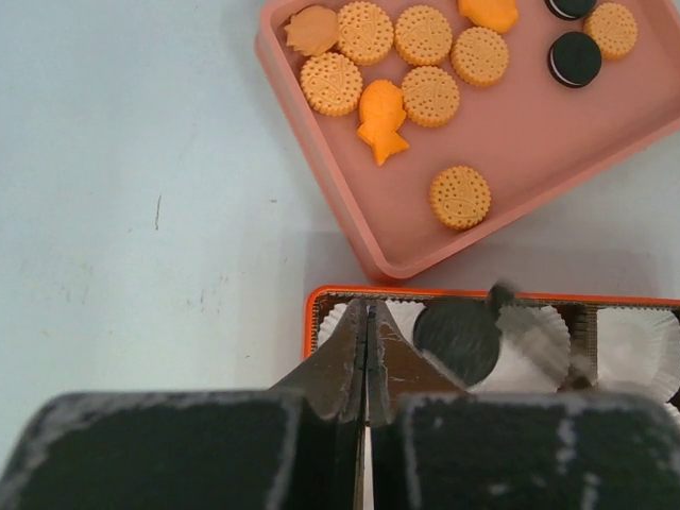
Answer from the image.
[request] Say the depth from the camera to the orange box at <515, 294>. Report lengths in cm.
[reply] 31.8
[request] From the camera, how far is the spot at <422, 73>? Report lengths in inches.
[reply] 14.0
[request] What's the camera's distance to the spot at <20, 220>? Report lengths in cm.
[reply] 33.3
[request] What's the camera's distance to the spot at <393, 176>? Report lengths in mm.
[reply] 356
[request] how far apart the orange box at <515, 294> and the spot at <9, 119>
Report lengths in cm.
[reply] 38.1
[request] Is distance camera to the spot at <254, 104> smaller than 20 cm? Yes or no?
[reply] no
